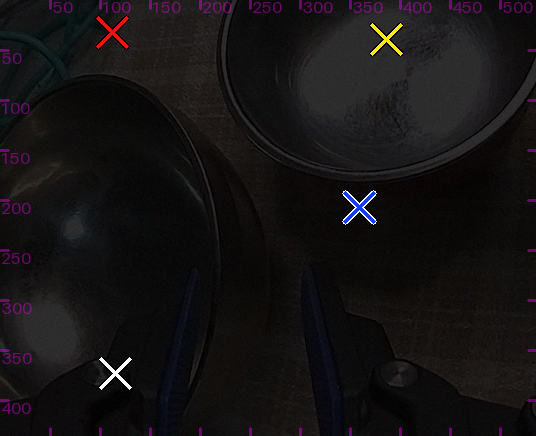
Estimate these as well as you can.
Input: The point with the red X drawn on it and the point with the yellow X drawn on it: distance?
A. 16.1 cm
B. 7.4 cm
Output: A.
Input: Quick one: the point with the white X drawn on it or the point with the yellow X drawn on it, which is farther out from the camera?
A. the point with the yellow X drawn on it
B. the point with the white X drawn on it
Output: A.
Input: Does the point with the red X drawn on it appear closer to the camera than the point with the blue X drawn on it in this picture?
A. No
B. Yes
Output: A.
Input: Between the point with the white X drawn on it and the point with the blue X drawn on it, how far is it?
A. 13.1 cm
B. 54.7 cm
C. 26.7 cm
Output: A.
